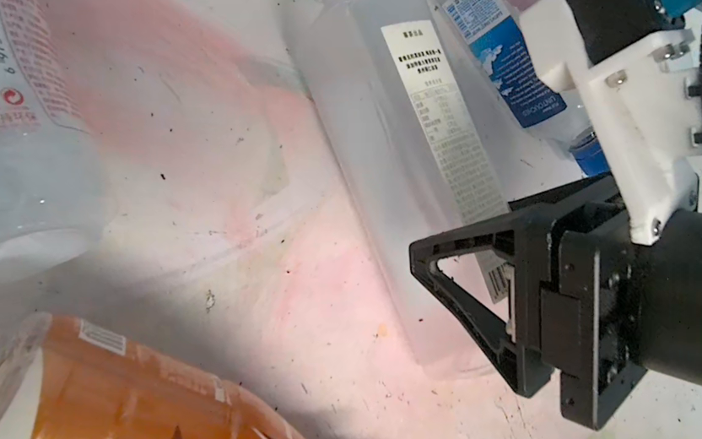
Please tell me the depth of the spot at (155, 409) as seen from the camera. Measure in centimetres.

18.2 centimeters.

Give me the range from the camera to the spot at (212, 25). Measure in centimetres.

28.1 centimeters.

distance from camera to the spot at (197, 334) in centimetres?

24.9 centimeters.

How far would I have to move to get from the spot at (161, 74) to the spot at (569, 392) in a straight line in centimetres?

20.9 centimeters.

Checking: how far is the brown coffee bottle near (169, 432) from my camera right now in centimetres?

18.1 centimeters.

